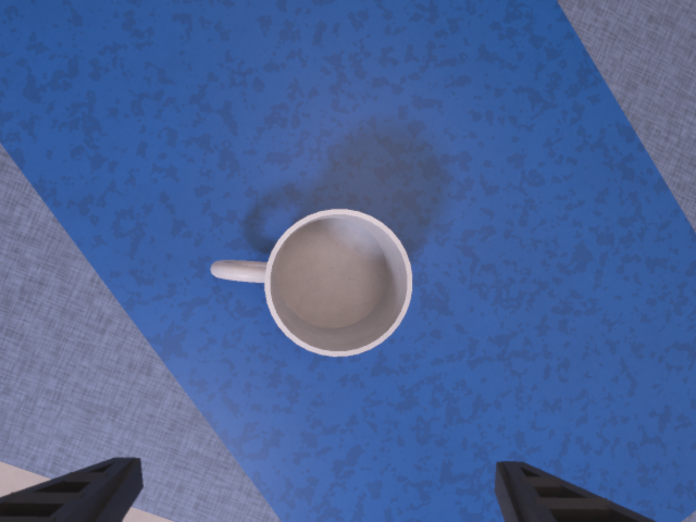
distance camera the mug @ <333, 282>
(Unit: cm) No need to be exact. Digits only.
41
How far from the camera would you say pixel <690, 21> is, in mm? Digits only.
427
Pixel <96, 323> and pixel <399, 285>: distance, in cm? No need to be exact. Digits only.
22
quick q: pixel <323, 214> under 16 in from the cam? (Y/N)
Y
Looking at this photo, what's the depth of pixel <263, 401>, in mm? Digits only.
414
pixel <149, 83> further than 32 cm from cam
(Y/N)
Y
